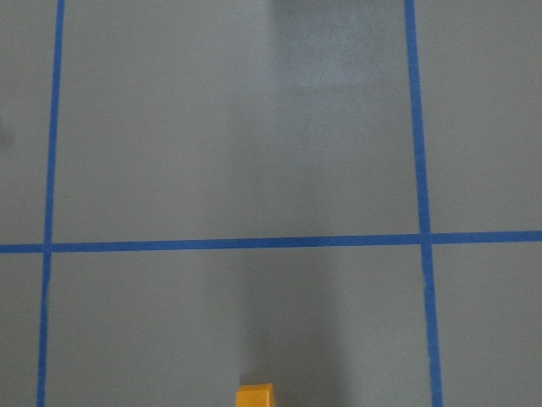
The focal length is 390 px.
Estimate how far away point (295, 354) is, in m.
0.38
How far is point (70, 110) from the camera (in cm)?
45.0
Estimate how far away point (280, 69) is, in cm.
41.4
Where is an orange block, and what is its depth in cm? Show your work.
Pixel: (255, 395)
Edge pixels: (235, 395), (273, 395)
Size in pixels = 273 - 235 = 38 px
Actual size: about 3.5 cm
Depth = focal length * actual size / size in pixels = 390 * 3.5 / 38 = 35.9 cm
